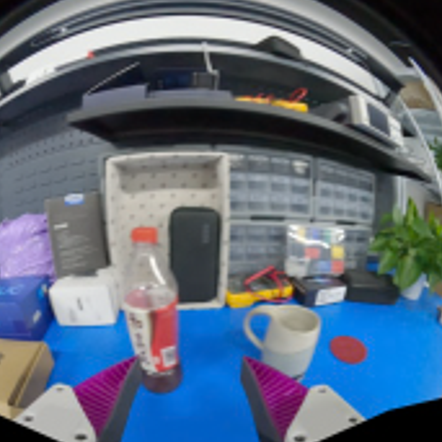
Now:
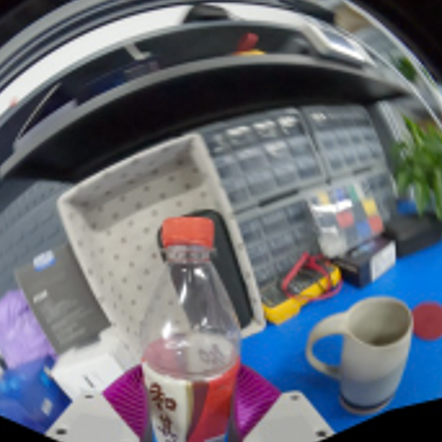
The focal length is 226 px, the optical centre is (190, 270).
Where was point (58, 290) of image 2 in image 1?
[77, 226]
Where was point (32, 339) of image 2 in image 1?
[36, 259]
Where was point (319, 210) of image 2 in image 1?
[293, 238]
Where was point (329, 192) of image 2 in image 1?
[308, 228]
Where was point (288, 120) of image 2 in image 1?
[301, 163]
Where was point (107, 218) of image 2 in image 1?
[136, 185]
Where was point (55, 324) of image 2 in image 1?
[64, 252]
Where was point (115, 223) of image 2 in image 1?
[140, 191]
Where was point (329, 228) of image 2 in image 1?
[296, 254]
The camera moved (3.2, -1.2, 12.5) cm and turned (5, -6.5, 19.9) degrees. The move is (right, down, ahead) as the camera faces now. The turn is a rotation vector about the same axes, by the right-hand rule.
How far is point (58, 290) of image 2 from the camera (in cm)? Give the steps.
In image 1: (77, 226)
Lens distortion: too large to triangulate
Depth by eye ≈ 37.6 cm
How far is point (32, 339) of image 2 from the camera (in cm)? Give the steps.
In image 1: (36, 259)
Lens distortion: too large to triangulate
Depth by eye ≈ 38.0 cm
